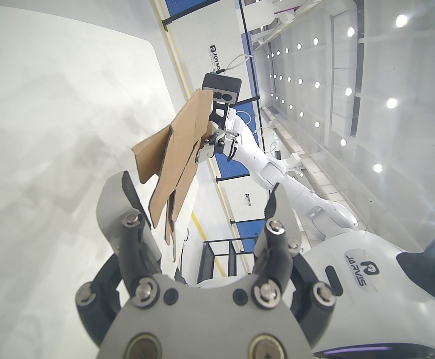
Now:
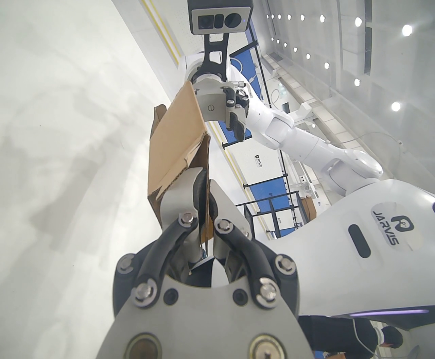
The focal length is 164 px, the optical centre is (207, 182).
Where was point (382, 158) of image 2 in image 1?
[363, 214]
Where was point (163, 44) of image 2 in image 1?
[179, 82]
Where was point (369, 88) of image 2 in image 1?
[354, 149]
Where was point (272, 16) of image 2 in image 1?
[274, 76]
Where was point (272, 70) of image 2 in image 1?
[269, 121]
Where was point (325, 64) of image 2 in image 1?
[316, 123]
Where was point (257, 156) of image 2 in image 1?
[247, 195]
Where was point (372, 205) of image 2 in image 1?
[345, 250]
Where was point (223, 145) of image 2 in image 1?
[216, 179]
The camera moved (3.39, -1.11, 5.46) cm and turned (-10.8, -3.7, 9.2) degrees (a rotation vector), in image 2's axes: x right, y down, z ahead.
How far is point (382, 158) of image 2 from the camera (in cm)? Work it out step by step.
In image 1: (363, 214)
Lens distortion: too large to triangulate
Depth by eye ≈ 359.2 cm
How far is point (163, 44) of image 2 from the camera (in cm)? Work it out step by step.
In image 1: (179, 82)
Lens distortion: too large to triangulate
Depth by eye ≈ 219.4 cm
